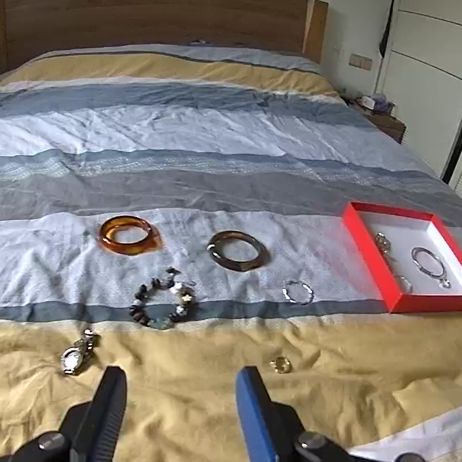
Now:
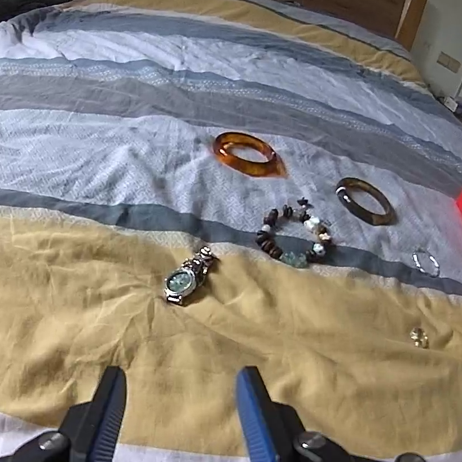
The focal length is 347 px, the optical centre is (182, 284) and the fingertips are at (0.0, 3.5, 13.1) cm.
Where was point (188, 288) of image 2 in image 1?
[78, 362]
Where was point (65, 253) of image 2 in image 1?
out of view
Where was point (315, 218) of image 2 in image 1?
[179, 283]
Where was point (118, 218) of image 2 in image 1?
[28, 316]
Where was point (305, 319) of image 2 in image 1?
[165, 371]
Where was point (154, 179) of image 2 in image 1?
[50, 278]
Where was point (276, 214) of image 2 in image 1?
[144, 289]
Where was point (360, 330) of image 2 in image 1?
[214, 372]
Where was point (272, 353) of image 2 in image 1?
[139, 400]
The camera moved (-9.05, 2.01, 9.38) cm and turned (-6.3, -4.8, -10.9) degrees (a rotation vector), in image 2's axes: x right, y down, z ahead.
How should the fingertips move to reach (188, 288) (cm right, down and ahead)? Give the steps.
In image 1: (78, 362)
Lens distortion: too large to triangulate
Estimated depth ≈ 24.7 cm
Right of the camera = (x - centre x) * depth / focal length = (188 - 182) * 24.7 / 347 = 0.4 cm
Down from the camera = (y - centre y) * depth / focal length = (288 - 284) * 24.7 / 347 = 0.3 cm
From the fingertips = (right, down, depth) - fingertips = (0.4, 0.3, 24.7) - (0.0, 3.5, 13.1) = (0.4, -3.2, 11.6) cm
Would the fingertips close on that exact spot? no
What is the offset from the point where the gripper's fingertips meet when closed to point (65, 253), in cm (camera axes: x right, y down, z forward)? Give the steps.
In image 1: out of view, so can't triangulate
Estimated depth ≈ 25.2 cm
Right of the camera ≈ -8.9 cm
Down from the camera ≈ -2.4 cm
From the fingertips = (right, down, depth) - fingertips = (-8.9, -2.4, 25.2) - (0.0, 3.5, 13.1) = (-8.9, -5.9, 12.1) cm
Would the fingertips close on that exact spot? no
